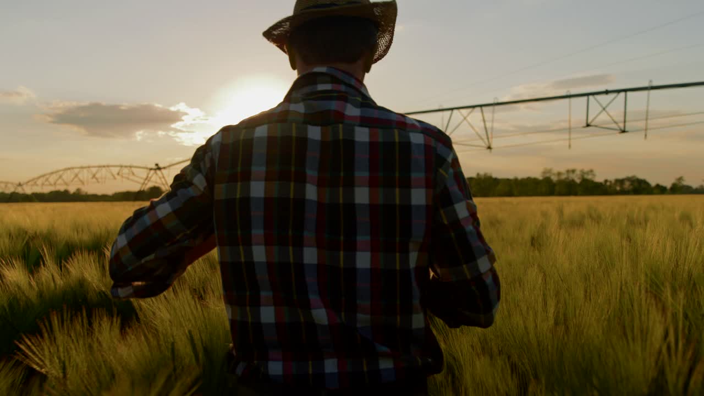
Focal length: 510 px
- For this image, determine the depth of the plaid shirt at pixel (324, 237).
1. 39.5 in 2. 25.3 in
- 1
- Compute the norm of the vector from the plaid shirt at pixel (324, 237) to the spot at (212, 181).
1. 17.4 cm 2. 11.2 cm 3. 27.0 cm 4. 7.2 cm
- 3
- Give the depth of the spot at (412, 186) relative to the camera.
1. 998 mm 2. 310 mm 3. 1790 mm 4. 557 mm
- 1
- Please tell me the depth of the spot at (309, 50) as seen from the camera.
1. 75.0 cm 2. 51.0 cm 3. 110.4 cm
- 3
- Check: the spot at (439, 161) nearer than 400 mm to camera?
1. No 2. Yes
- 1
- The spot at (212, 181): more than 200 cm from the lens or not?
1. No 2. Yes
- 1
